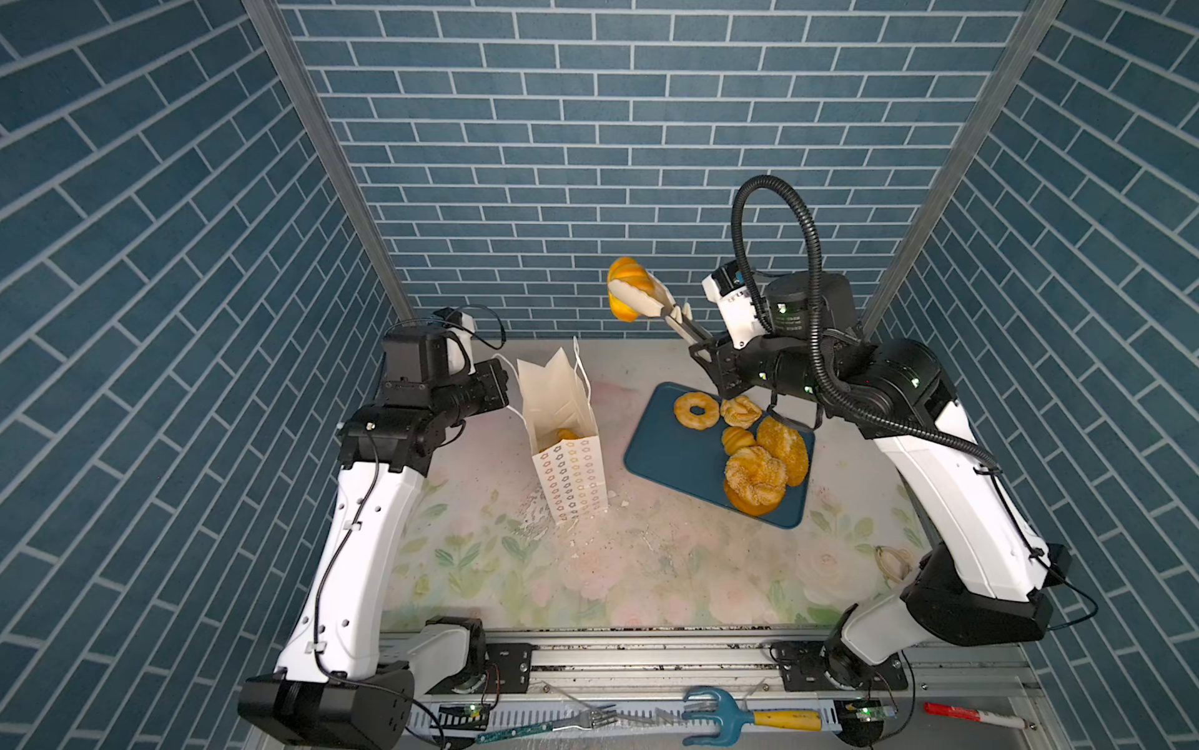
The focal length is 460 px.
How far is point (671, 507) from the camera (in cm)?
94.2
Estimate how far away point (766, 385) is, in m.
0.496
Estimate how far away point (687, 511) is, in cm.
94.2
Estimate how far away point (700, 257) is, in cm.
107.1
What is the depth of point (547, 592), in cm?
83.9
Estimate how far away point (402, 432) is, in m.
0.453
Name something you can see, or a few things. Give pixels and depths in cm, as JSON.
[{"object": "large sugared twisted bun", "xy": [755, 480], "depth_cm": 91.7}]
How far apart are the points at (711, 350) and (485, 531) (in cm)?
63.7
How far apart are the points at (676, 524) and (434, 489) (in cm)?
51.1
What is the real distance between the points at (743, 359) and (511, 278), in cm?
77.6
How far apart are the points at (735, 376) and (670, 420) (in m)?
0.546
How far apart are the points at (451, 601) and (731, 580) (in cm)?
51.1
